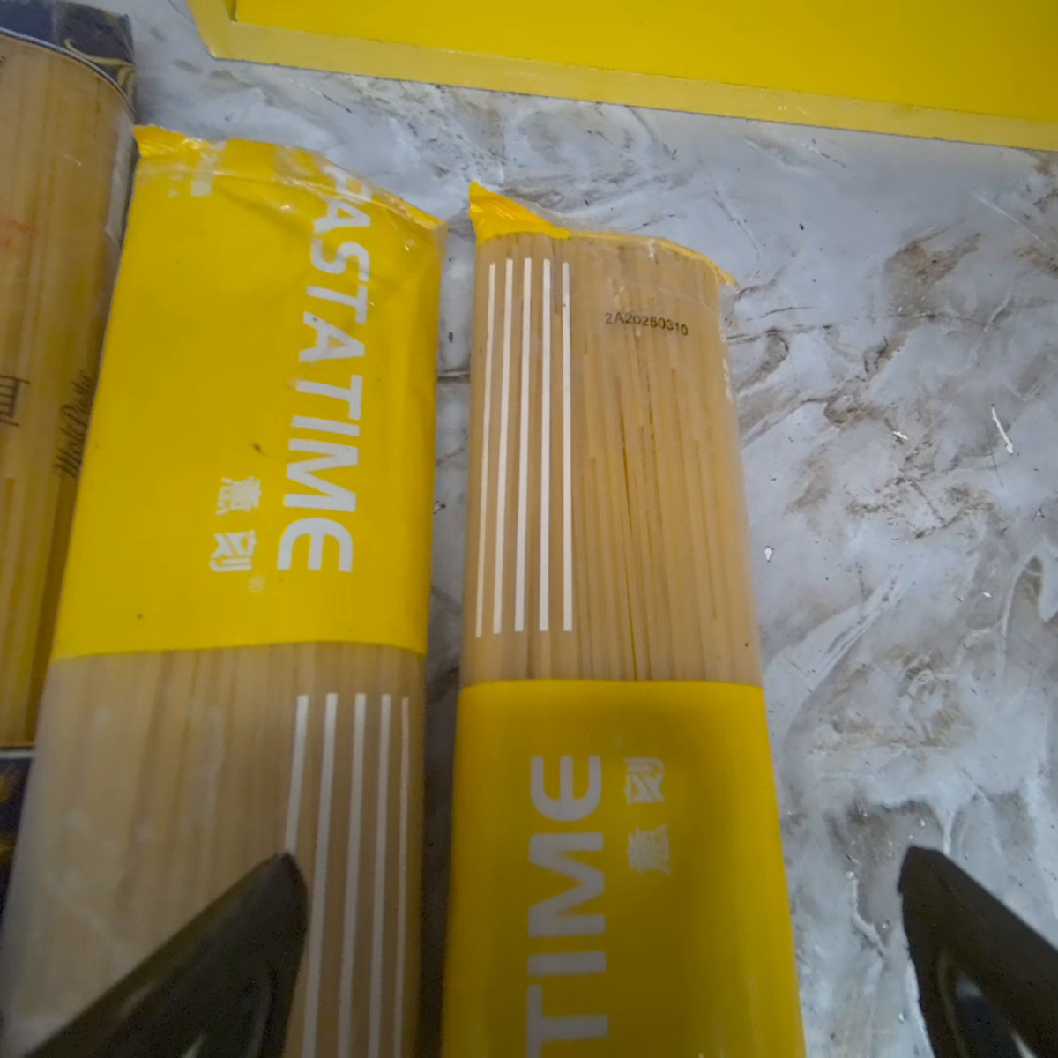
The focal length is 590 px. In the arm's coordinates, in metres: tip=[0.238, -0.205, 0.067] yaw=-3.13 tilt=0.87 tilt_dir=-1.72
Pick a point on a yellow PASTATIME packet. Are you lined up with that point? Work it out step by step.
Yellow PASTATIME packet: at (597, 549)
Going straight down, the gripper lands at: (573, 881)
Error right in the image ≈ 0.006 m
Error up in the image ≈ 0.069 m
Image right, in the arm's axes = (cos(yaw), sin(yaw)) = (cos(-3.13), sin(-3.13)) = (-1.000, -0.012)
Image up, in the arm's axes = (-sin(yaw), cos(yaw)) = (0.012, -1.000)
Move = error right × image right + error up × image up = 0.006 × (-1.000, -0.012) + 0.069 × (0.012, -1.000) = (-0.005, -0.069) m
Goal = tip + move = (0.238, -0.205) + (-0.005, -0.069) = (0.233, -0.274) m
Distance to move = √((-0.005)² + (-0.069)²) = 0.069 m
Lined up (within 0.02 m)? 0.069 ≥ 0.02, so no
